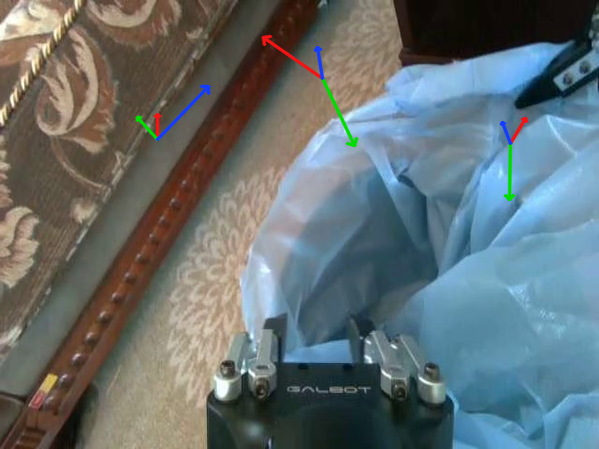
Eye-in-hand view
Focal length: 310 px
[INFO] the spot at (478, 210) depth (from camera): 22.0 cm.
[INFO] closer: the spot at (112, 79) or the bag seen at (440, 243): The bag seen at (440, 243).
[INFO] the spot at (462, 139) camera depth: 23.3 cm.
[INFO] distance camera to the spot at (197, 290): 74.3 cm.
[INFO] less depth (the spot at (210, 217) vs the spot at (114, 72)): The spot at (114, 72).
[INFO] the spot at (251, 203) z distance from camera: 77.3 cm.
